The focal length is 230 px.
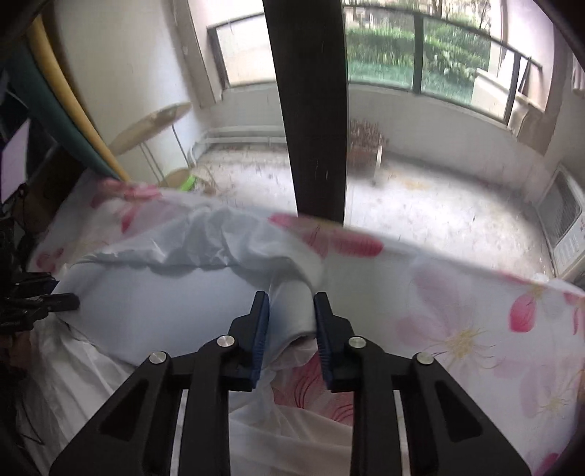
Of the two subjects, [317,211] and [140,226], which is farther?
[317,211]

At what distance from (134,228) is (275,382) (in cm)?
22.9

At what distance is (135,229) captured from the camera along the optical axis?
0.219 metres

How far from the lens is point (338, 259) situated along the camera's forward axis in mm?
160

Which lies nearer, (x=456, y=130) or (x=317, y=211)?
(x=317, y=211)

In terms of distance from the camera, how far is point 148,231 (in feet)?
0.645

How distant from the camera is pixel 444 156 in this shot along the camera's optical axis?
4.086 ft

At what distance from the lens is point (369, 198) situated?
1219 mm

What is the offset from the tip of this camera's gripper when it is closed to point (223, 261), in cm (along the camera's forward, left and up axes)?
(3.8, 5.2, 2.2)

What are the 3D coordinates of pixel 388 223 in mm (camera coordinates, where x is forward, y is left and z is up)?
(1101, -510, 101)

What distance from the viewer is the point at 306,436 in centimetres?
9.1

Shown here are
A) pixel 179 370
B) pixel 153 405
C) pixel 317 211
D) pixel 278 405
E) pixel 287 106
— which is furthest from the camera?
pixel 317 211

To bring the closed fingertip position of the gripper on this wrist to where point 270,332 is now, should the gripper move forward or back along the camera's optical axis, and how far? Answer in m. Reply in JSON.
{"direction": "back", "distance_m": 0.023}

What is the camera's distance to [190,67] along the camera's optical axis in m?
1.228

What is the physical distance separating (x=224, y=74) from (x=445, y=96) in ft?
5.493

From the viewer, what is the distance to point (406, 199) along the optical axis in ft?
3.887

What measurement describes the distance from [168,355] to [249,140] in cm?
187.0

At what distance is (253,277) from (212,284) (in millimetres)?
32

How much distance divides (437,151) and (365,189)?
2.197 feet

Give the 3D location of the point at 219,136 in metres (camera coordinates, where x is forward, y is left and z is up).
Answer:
(1.760, 0.628, 0.941)

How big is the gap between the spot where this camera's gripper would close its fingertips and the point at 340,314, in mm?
32

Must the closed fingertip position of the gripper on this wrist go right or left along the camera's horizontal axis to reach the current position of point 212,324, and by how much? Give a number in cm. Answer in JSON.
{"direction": "left", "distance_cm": 5.4}

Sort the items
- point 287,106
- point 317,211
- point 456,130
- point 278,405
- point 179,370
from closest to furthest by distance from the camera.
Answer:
1. point 179,370
2. point 278,405
3. point 287,106
4. point 317,211
5. point 456,130

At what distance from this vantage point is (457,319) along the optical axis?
113 mm

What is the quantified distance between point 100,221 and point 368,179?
4.492 ft

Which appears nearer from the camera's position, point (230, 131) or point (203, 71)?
point (203, 71)

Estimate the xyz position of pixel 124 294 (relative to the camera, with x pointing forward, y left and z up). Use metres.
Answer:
(0.163, 0.154, -0.047)
